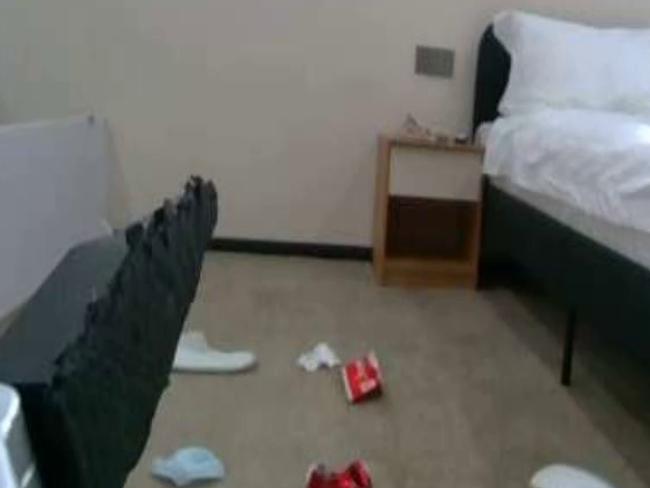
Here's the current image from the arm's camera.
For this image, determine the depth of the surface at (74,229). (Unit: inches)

84.1 inches

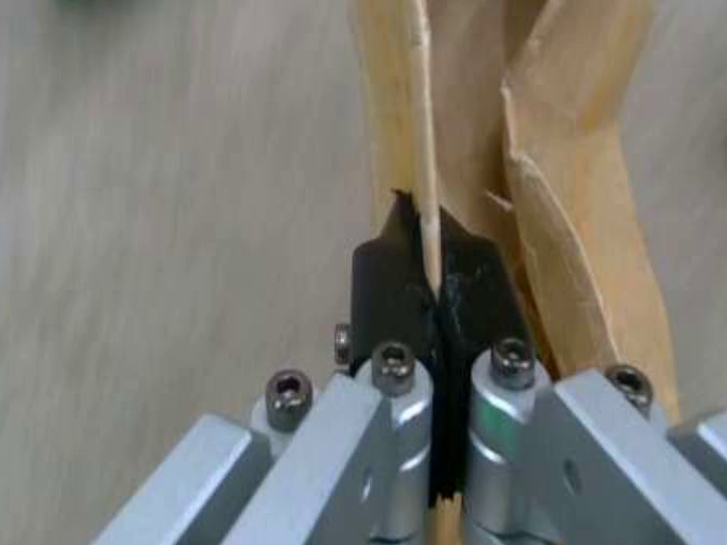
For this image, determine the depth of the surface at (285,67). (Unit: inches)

11.7 inches

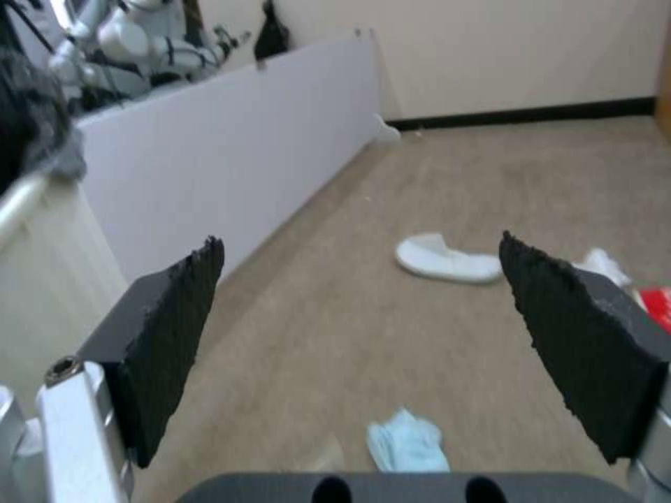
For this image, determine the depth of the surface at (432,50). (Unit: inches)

62.8 inches

